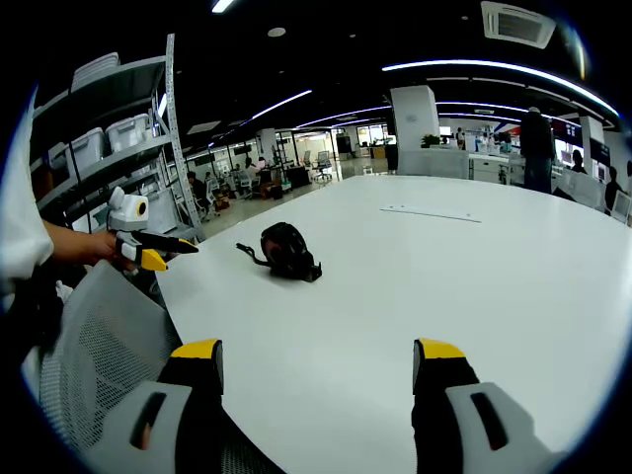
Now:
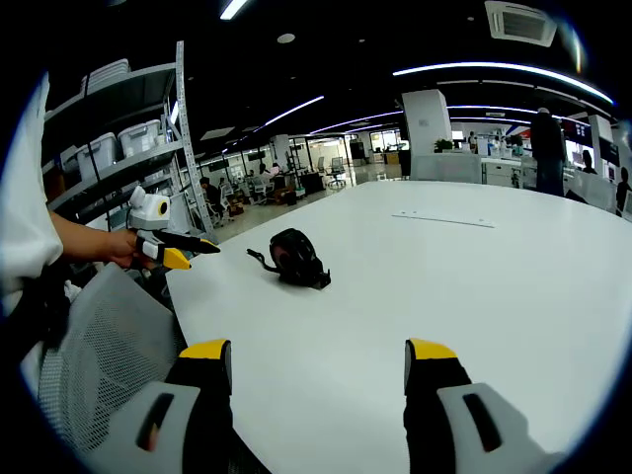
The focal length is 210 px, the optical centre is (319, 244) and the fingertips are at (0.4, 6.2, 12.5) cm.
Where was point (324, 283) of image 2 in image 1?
[316, 275]
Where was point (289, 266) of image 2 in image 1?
[281, 259]
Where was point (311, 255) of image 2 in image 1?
[302, 248]
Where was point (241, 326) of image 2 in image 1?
[234, 321]
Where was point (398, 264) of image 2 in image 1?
[388, 257]
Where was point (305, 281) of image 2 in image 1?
[297, 275]
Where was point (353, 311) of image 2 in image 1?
[345, 304]
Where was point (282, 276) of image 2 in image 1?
[274, 270]
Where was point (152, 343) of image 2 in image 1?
[145, 341]
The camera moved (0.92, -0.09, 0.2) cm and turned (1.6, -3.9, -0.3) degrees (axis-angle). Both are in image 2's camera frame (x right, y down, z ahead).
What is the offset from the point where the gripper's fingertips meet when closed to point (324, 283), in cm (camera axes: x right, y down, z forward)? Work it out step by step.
In image 1: (316, 275)
Lens distortion: small
With the camera's turn undone = (316, 275) rotated by (-1.6, 3.9, 0.3) degrees = (330, 281)
Disparity in x = 330 - 324 = 6 px, too small to triangulate
Depth ~ 32.3 cm
Right of the camera = (x - centre x) * depth / focal length = (324 - 319) * 32.3 / 210 = 0.8 cm
Down from the camera = (y - centre y) * depth / focal length = (283 - 244) * 32.3 / 210 = 6.0 cm
Offset = (right, down, depth) - fingertips = (0.8, 6.0, 32.3) - (0.4, 6.2, 12.5) = (0.4, -0.2, 19.8) cm
Between the fingers? no
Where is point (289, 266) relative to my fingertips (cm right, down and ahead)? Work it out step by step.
In image 1: (281, 259)
Lens distortion: small
With the camera's turn undone = (281, 259) rotated by (-1.6, 3.9, 0.3) degrees = (295, 265)
Disparity in x = 295 - 289 = 6 px, too small to triangulate
Depth ~ 33.6 cm
Right of the camera = (x - centre x) * depth / focal length = (289 - 319) * 33.6 / 210 = -4.8 cm
Down from the camera = (y - centre y) * depth / focal length = (266 - 244) * 33.6 / 210 = 3.5 cm
Offset = (right, down, depth) - fingertips = (-4.8, 3.5, 33.6) - (0.4, 6.2, 12.5) = (-5.2, -2.7, 21.1) cm
Between the fingers? no
